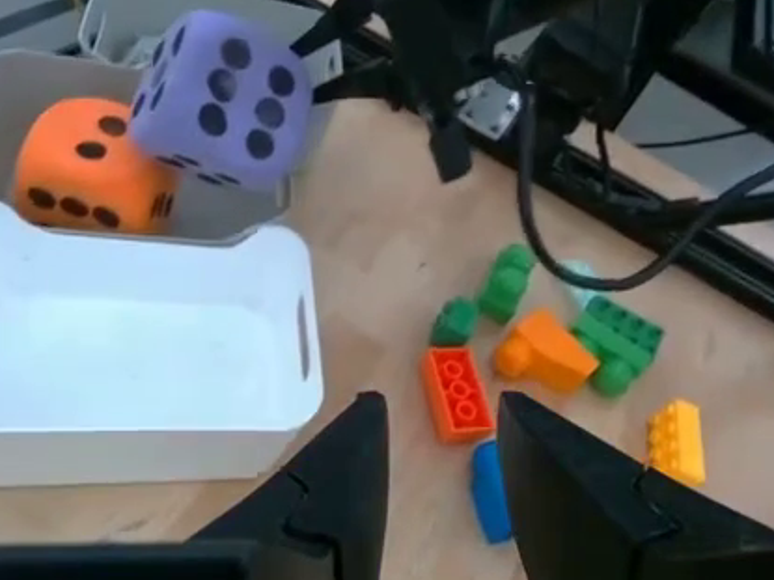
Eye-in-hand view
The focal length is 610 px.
Is the claim 'the purple dice seen at (x=221, y=105) is not on the right side of the photo' correct? Yes.
A person stands opposite the camera, facing it. Is 'reach left from the purple dice seen at (x=221, y=105)' the right advice for getting the green brick seen at (x=454, y=329)? Yes.
